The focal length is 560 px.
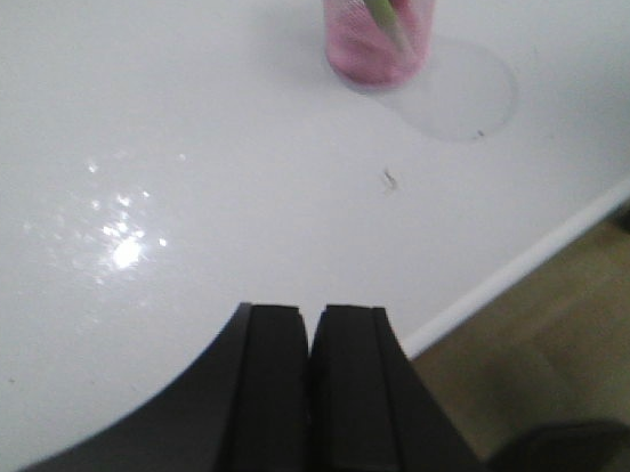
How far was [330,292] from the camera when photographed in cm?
35.9

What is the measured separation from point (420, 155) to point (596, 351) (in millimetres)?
861

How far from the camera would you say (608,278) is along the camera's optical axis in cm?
113.1

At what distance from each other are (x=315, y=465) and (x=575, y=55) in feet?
1.421

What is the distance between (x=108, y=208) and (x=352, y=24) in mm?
211

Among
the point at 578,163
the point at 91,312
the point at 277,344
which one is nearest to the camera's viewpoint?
the point at 277,344

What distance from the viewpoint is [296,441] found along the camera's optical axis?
0.253ft

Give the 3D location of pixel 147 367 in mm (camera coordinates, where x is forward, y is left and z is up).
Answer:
(346, 102, -81)

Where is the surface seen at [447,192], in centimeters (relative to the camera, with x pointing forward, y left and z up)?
(38.4, -9.1, 3.0)

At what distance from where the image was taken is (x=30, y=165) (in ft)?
1.356

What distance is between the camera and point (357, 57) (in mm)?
401

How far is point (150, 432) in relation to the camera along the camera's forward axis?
0.238ft

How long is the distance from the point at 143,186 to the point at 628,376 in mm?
1001

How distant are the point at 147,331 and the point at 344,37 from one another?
9.42 inches

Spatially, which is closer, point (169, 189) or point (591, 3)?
point (169, 189)

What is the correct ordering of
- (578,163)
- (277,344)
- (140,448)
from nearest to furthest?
1. (140,448)
2. (277,344)
3. (578,163)

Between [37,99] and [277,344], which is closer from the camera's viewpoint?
[277,344]

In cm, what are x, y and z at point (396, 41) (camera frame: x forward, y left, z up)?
(38.0, -5.6, 13.3)

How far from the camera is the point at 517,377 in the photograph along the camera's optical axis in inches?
41.92

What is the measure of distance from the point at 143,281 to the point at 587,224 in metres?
0.293

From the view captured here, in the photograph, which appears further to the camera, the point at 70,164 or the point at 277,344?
the point at 70,164

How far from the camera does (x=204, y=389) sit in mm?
84

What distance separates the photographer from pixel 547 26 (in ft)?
1.436
